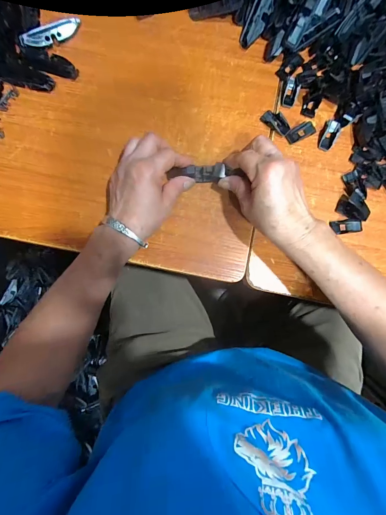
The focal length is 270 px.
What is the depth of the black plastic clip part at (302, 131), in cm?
36.7
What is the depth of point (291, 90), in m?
0.36
